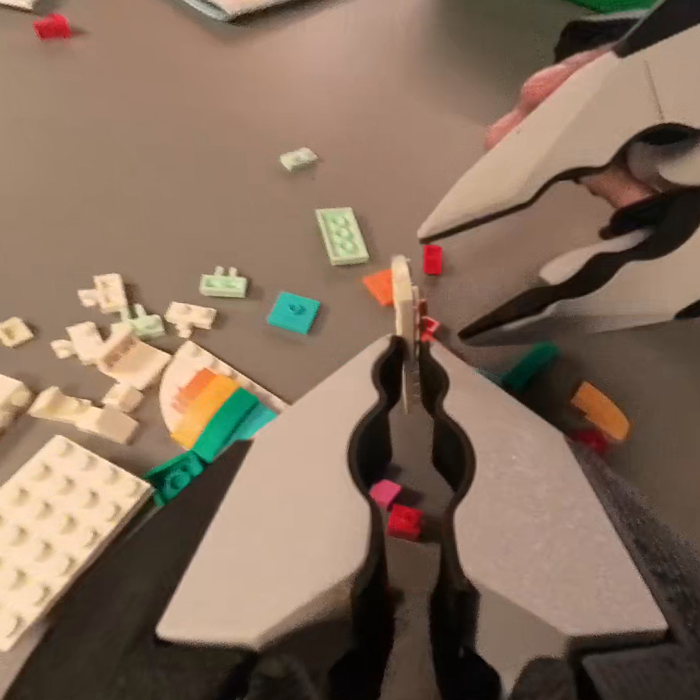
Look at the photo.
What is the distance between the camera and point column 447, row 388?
I'd estimate 0.111 m.

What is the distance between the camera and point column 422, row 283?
I'd estimate 0.229 m.

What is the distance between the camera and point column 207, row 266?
I'd estimate 0.226 m.

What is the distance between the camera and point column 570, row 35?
I'd estimate 0.189 m.

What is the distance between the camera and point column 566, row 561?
I'd estimate 0.067 m.

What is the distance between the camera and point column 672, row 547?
I'd estimate 0.067 m.

